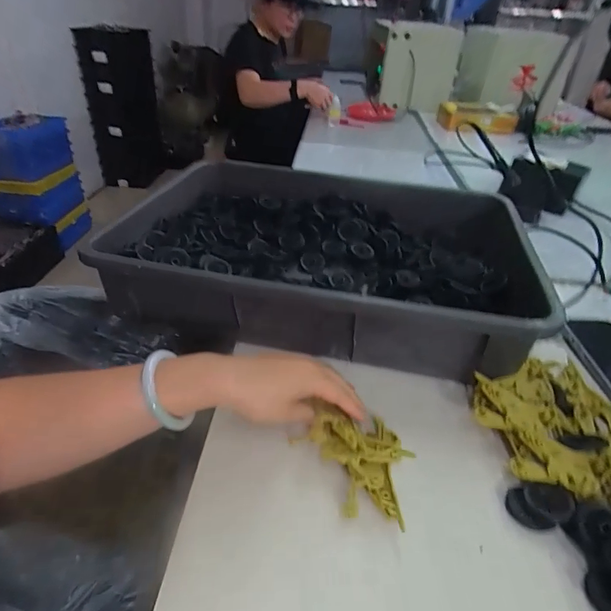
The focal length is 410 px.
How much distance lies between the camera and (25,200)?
6.196ft

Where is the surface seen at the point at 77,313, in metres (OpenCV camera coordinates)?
(-0.377, 0.014, 0.683)

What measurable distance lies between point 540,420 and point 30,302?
2.392ft

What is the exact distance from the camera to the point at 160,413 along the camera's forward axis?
335 millimetres

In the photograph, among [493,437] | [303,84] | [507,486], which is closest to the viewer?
[507,486]

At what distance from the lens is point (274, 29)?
1647 millimetres

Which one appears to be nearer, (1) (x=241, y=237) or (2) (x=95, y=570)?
(2) (x=95, y=570)

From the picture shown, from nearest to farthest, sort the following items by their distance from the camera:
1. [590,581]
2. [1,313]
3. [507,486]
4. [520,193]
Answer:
[590,581], [507,486], [1,313], [520,193]

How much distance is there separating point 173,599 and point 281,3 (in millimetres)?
1728

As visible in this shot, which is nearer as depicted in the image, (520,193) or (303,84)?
(520,193)

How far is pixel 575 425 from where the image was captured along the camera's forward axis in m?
0.387

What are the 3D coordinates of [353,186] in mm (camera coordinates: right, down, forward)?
(76, -191, 662)

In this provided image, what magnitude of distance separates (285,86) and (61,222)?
51.80 inches

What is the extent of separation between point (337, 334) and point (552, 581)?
260 millimetres

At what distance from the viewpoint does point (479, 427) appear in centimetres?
39.2

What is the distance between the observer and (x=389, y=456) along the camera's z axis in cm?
34.3

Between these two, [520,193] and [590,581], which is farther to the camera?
[520,193]

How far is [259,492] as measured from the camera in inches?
13.49

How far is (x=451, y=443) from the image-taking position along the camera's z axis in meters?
0.386

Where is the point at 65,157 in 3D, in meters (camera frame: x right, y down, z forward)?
(-1.202, -0.739, 2.067)

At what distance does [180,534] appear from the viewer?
12.44 inches

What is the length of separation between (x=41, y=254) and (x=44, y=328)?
1.527 m

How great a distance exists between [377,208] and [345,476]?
17.72 inches
